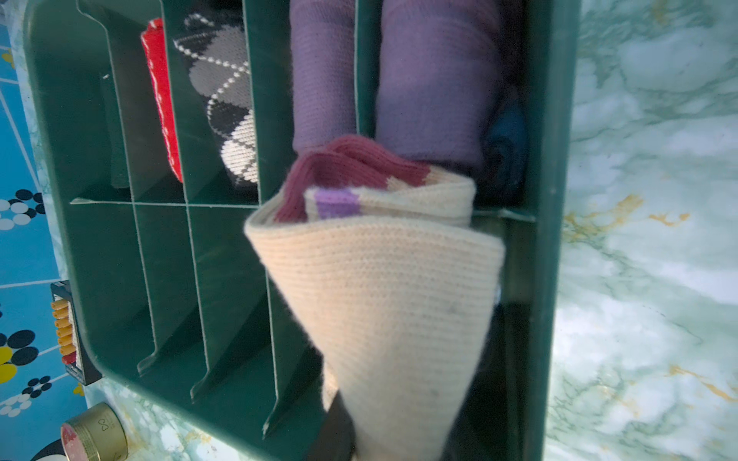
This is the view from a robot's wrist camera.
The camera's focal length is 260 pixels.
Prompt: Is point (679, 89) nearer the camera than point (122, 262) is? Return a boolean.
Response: true

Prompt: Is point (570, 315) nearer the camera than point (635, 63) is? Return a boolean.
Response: false

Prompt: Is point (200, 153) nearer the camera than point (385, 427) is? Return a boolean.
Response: false

